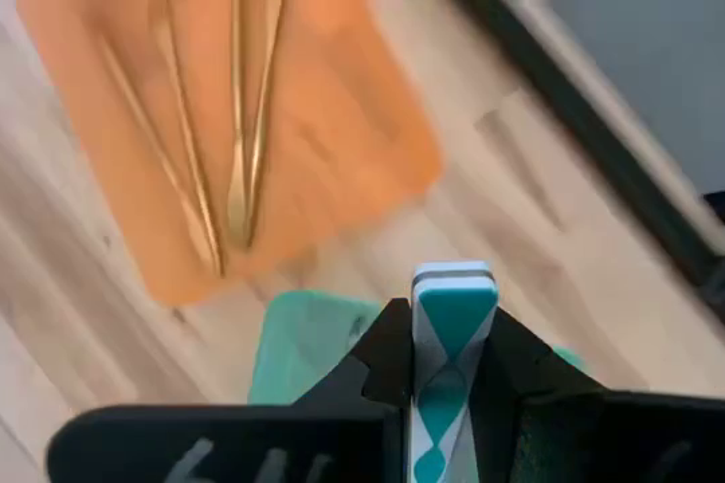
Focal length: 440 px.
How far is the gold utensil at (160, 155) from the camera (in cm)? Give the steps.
Actual size ≈ 19.2 cm
Edge pixels: (102, 35), (212, 262)
Size in pixels = √((212 − 102)² + (262 − 35)²) = 252 px
Depth = focal length × actual size / size in pixels = 440 × 19.2 / 252 = 33.5 cm
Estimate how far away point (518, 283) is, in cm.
31.5
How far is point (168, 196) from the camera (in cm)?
32.0
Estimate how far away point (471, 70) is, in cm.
31.8
